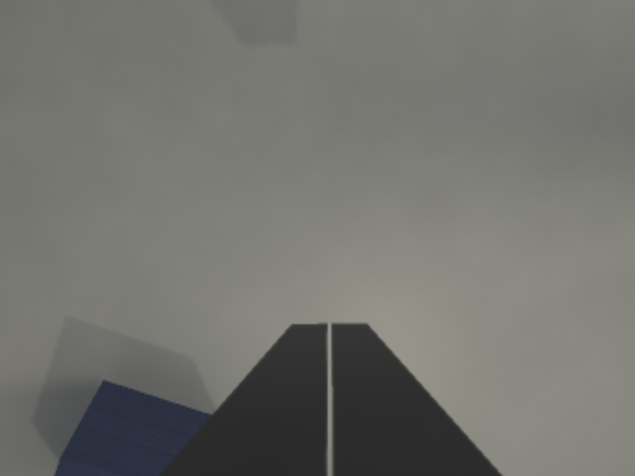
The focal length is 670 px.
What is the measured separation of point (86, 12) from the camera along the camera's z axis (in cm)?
21.3

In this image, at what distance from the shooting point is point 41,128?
0.224 meters

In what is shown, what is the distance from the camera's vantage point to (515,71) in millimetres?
220

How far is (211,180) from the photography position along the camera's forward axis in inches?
9.08

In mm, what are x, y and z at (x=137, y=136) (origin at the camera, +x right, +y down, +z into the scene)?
(-60, -34, 225)

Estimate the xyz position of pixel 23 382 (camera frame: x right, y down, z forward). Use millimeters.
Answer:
(-109, 53, 254)

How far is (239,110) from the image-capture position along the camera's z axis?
0.223 metres

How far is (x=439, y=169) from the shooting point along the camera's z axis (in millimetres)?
230

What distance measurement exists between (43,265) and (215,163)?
7.2cm

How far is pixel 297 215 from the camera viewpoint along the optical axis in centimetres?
23.5

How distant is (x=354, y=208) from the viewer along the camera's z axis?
23.4cm

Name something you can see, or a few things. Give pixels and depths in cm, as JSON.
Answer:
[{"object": "block", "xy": [110, 467], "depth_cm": 21.5}]
